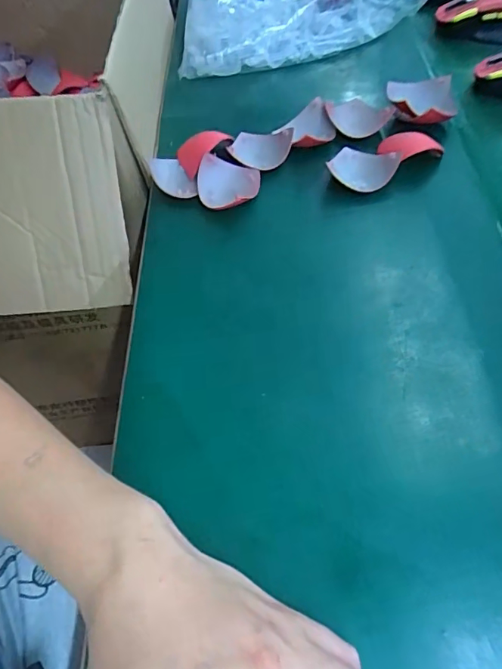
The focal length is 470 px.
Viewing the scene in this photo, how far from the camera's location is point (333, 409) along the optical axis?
1.023 feet

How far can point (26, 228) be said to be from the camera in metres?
0.407

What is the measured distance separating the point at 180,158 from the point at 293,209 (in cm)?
12.7

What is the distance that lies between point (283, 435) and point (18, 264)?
28.5cm

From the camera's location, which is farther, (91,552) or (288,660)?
(91,552)

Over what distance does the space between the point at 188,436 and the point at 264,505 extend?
0.065 meters

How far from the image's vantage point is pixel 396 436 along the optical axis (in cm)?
30.0

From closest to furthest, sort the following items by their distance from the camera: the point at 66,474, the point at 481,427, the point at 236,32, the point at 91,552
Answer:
1. the point at 91,552
2. the point at 66,474
3. the point at 481,427
4. the point at 236,32

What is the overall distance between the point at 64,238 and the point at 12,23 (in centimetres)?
45.3

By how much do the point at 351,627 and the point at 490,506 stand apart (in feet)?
0.345

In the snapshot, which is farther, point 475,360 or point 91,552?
point 475,360

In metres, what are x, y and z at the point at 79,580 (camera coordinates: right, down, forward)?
(-0.080, 0.115, 0.219)

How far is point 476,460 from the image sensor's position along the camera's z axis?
28.8 cm

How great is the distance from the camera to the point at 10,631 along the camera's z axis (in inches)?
13.69

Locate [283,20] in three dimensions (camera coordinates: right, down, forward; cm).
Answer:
(3.9, -36.8, 55.1)

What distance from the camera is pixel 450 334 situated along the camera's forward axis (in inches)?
13.39

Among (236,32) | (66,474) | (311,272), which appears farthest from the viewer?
(236,32)

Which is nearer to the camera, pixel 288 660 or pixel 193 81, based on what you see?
pixel 288 660

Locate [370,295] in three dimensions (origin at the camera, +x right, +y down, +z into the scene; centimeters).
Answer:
(9.1, -3.0, 35.8)

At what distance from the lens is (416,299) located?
357 millimetres

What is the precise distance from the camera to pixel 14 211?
1.324 ft

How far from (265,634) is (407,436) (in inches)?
5.78

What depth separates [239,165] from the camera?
1.424 ft
